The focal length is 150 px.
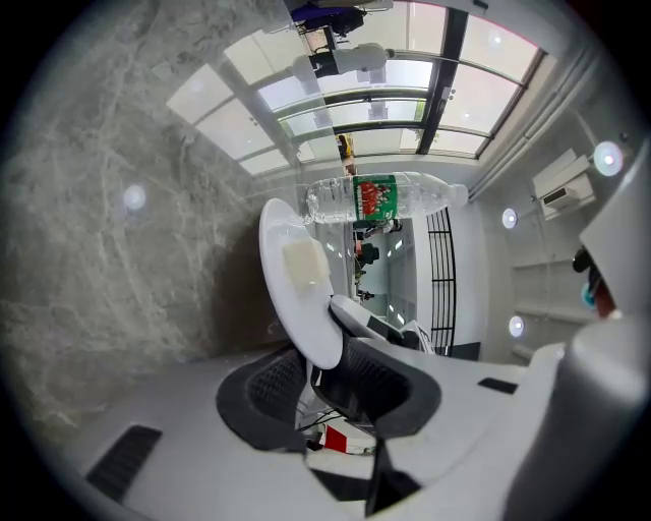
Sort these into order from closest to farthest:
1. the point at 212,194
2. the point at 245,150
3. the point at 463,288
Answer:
the point at 212,194
the point at 245,150
the point at 463,288

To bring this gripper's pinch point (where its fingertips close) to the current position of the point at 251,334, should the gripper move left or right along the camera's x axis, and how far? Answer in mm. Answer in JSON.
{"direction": "left", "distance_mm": 61}

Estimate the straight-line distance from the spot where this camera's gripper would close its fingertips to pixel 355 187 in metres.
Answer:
0.168

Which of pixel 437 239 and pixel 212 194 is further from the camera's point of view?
pixel 437 239

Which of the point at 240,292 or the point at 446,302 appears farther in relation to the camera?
the point at 446,302

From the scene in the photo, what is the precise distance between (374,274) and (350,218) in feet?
17.574

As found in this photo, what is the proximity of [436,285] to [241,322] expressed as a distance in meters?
5.149

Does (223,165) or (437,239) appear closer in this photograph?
(223,165)

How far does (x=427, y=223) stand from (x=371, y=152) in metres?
2.732

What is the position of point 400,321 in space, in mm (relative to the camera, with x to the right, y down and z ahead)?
(2462, 1952, 4695)

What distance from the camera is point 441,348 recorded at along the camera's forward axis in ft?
12.004

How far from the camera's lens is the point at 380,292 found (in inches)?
203.75

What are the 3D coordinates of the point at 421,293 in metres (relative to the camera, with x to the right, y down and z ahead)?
(2.751, 0.892, 4.014)

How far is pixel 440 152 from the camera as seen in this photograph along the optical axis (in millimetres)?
3178

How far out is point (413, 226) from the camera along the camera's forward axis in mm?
4317

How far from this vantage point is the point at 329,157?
364 mm

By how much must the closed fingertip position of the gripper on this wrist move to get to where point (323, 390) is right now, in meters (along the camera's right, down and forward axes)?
(-0.011, 0.094, 0.039)

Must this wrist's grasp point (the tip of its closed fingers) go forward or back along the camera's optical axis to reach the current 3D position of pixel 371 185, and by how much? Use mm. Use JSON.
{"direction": "forward", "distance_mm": 67}

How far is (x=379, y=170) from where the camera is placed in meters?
3.947

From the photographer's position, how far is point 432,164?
3346mm

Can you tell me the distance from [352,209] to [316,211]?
4.8 centimetres

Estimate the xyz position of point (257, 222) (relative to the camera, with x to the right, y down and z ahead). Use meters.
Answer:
(-0.053, -0.031, 0.111)

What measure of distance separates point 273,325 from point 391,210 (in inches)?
7.35

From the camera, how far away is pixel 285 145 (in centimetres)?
14.4

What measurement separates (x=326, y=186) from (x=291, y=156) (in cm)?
5.9

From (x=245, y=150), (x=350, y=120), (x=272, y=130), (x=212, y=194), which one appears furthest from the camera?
(x=350, y=120)

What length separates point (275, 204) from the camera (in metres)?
0.111
